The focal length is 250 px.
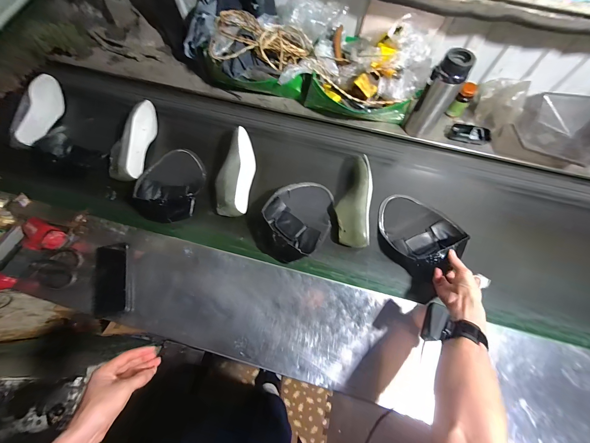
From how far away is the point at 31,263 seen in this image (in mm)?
621

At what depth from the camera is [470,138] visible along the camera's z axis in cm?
74.0

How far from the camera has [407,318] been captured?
24.86 inches

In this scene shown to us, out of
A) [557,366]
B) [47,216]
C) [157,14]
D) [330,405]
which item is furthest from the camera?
[330,405]

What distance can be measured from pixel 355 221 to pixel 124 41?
105.8cm

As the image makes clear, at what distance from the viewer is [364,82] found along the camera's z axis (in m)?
0.667

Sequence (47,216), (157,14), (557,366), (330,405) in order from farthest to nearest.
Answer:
(330,405), (157,14), (47,216), (557,366)

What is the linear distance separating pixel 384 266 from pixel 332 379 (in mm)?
294

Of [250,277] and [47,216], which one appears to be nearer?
[250,277]

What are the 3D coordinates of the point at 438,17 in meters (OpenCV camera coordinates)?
(0.370, -0.525, 0.647)

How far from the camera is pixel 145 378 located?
0.431m

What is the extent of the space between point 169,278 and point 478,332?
64.3cm

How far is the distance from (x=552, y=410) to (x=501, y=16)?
86.1cm

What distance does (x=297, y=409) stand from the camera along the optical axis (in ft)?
3.758

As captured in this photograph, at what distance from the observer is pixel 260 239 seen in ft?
2.111

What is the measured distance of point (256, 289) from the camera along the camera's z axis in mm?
585

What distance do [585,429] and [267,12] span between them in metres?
1.218

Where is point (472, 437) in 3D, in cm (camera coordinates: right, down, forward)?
(23.3, 28.5, 33.0)

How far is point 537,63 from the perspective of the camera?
2.247 feet

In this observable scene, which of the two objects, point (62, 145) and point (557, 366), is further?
point (62, 145)

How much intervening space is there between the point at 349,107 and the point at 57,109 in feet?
3.533

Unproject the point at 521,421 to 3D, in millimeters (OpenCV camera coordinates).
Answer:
(463, 408, 513)

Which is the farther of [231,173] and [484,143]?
[484,143]
